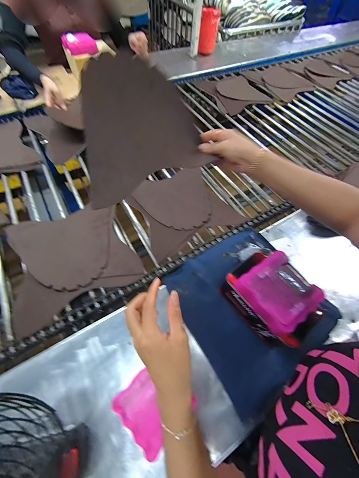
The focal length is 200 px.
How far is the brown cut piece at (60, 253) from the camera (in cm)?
50.0
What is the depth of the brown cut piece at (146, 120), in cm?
35.4
